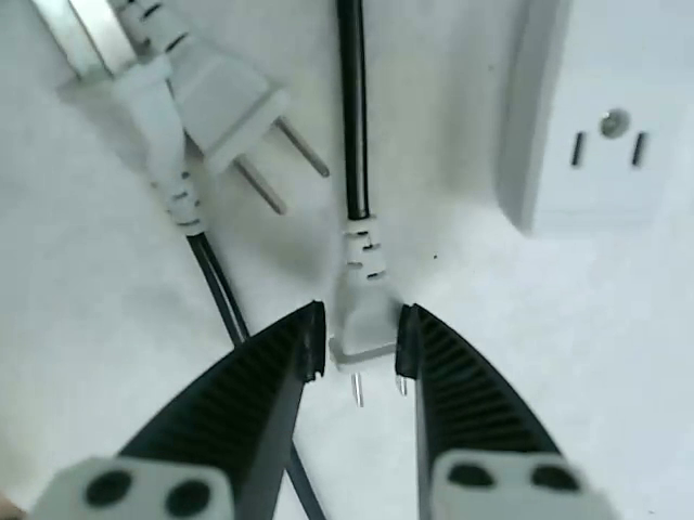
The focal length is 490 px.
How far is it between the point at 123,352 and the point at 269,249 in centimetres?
5.4

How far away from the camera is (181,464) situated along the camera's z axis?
81mm

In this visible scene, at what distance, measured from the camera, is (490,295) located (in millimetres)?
139

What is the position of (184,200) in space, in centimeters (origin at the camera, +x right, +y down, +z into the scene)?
(-4.2, -1.5, 12.0)

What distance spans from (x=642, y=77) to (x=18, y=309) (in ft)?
0.547

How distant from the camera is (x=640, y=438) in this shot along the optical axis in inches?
6.30

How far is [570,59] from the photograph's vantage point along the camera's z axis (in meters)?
0.104

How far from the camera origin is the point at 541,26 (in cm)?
10.7

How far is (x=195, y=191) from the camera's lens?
0.123 m

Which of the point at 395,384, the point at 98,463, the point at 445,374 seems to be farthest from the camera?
the point at 395,384

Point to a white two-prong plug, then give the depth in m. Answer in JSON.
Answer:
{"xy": [365, 284], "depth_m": 0.131}

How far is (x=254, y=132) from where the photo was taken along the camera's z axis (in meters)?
0.112

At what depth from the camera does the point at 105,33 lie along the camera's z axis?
104mm

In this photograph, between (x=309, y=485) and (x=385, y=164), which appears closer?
(x=385, y=164)

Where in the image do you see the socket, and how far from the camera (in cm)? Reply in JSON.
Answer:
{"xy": [596, 120], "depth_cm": 10.9}

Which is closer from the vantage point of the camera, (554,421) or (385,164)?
(385,164)

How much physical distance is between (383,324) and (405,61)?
6.8 centimetres

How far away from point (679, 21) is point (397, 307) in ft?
0.299

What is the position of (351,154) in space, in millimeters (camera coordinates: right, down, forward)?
(-1, -26, 119)
